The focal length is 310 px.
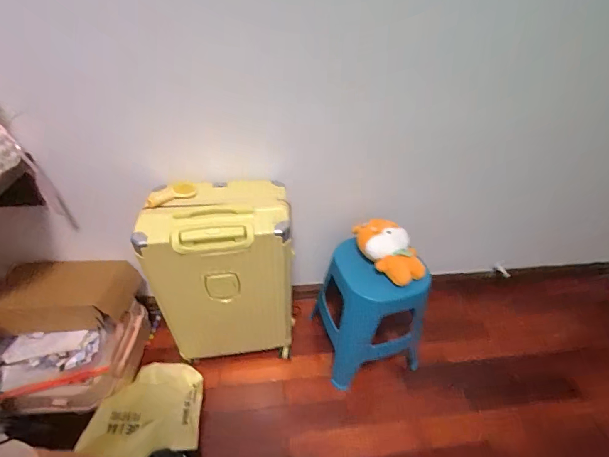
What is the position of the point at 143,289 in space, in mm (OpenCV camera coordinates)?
(-696, 263, 1352)

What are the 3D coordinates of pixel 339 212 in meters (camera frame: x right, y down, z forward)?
(0.141, -0.063, 1.260)

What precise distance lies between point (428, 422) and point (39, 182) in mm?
1550

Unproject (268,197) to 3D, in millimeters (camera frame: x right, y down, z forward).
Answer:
(-109, -93, 948)

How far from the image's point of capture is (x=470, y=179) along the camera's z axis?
1.21 metres

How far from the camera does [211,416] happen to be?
44.24 inches

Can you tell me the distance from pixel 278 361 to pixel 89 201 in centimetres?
90.8

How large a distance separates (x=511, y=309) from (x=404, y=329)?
2.444 feet

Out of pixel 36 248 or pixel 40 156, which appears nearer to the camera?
pixel 40 156

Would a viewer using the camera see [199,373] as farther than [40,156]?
Yes

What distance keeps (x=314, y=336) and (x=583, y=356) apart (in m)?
1.17

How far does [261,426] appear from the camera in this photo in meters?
1.11

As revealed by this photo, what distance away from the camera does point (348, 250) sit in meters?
1.09

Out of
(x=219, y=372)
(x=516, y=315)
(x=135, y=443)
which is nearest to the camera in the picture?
(x=135, y=443)

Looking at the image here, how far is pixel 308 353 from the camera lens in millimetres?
1288

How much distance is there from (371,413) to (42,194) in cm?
135.6

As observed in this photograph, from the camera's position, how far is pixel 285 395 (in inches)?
46.53

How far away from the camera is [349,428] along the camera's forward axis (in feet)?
3.60

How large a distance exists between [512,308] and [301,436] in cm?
113.1

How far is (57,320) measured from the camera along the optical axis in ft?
3.34

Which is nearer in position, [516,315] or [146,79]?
[146,79]

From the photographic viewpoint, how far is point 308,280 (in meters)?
1.46

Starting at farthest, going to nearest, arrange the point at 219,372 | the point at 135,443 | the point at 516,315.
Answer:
the point at 516,315
the point at 219,372
the point at 135,443
